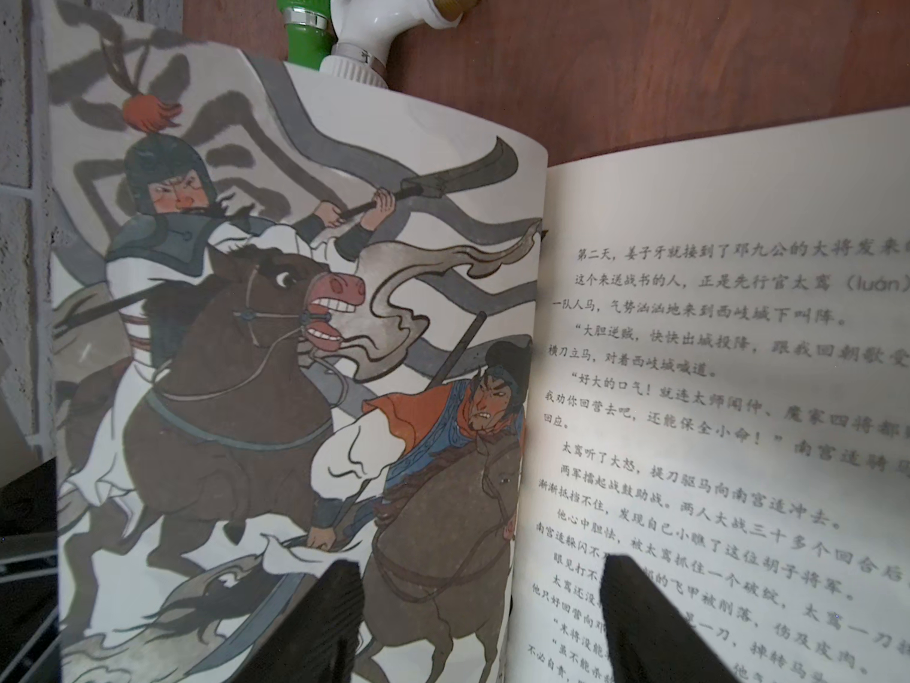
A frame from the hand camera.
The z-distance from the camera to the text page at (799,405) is 4.8 inches.
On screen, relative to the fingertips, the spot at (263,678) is lower.
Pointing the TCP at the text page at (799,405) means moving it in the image up.
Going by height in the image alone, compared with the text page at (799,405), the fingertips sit lower.
